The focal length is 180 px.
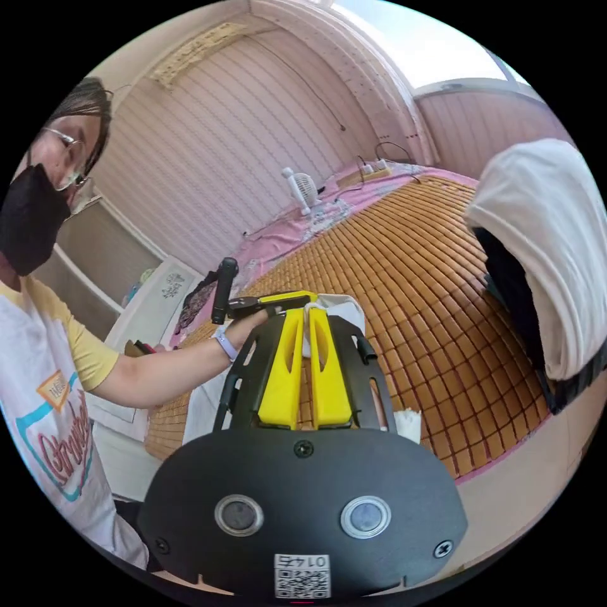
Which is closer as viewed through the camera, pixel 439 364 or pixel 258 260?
pixel 439 364

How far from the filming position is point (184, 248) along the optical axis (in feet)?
5.498

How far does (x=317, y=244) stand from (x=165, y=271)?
175.6cm

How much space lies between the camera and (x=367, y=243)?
0.501 metres

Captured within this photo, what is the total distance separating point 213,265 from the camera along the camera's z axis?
189.5 cm

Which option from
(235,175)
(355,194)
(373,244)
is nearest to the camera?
(373,244)

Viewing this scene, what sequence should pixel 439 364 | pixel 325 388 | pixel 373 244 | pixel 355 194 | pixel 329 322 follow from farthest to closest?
pixel 355 194, pixel 373 244, pixel 439 364, pixel 329 322, pixel 325 388

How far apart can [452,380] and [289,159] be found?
1.891 metres

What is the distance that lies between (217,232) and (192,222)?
0.307m

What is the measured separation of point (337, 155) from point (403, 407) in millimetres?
1969

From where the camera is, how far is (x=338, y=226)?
678mm

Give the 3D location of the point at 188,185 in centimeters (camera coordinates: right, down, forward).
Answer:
(-114.2, -120.9, 125.4)

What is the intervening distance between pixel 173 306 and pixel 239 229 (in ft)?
3.333

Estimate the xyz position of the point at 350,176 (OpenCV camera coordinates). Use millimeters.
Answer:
(336, -982, 1072)

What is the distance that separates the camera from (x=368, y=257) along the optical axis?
0.463 metres

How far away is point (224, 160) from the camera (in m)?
1.189

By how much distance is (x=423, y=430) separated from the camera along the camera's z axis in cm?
17.4

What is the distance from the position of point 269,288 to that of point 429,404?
63.8cm

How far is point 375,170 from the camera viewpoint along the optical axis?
80.4 cm

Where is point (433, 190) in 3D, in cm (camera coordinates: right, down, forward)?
(47.5, -44.0, 46.4)

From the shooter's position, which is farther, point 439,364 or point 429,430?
point 439,364

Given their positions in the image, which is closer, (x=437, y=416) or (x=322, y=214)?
(x=437, y=416)

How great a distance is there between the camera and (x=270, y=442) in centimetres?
4.5
